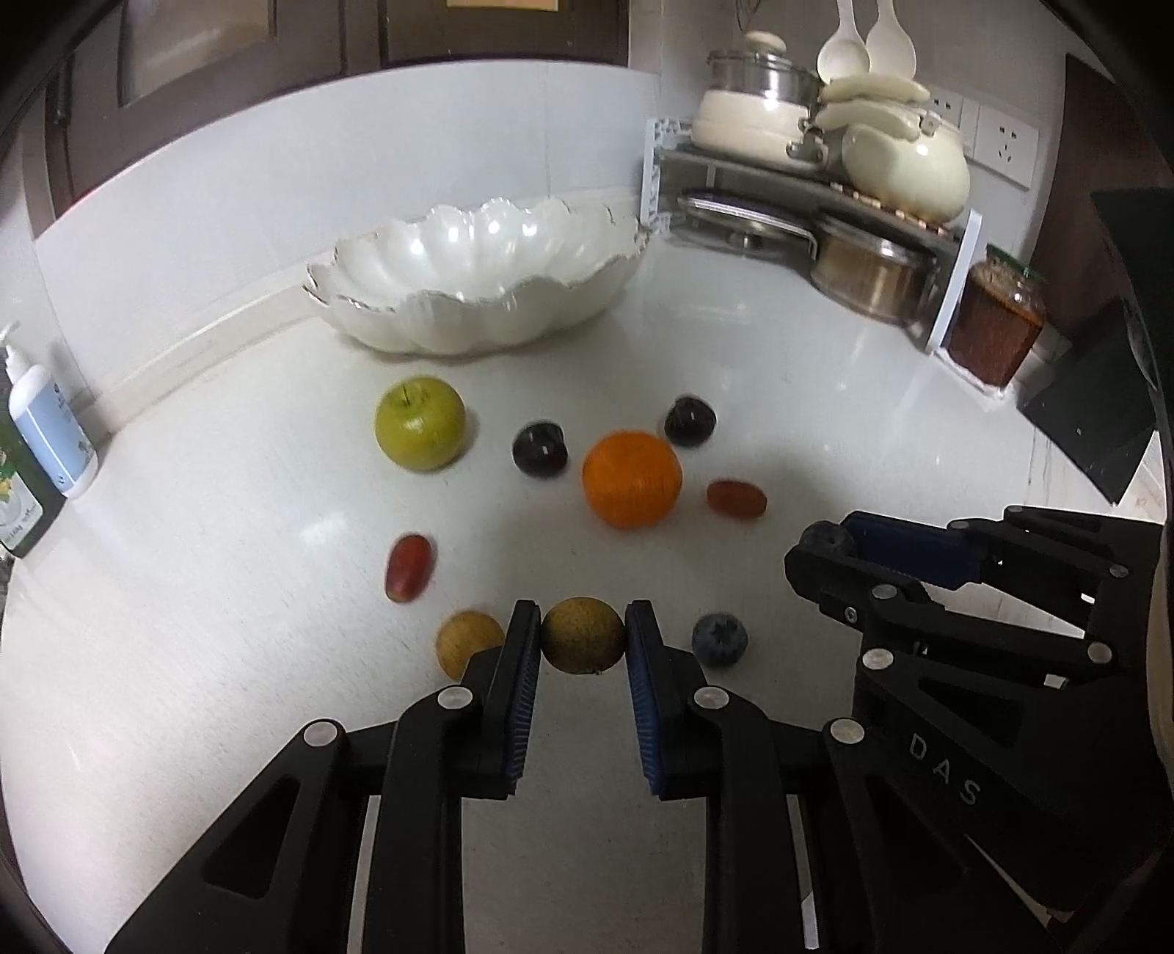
**Question:** Someone says the dark round plum @ <540, 450> is farther from the camera than the brownish round longan @ <584, 635>. Are they right?
**Answer:** Yes.

**Question:** Counting the round orange @ <632, 479> and the round green apple @ <420, 424>, how many lie further right in the image than the round green apple @ <420, 424>: one or none?
**Answer:** One.

**Question:** A helper must lay a rope straight from the camera to one object. Which requires the shortest rope, the round orange @ <632, 479> or the brownish round longan @ <584, 635>?
**Answer:** The brownish round longan.

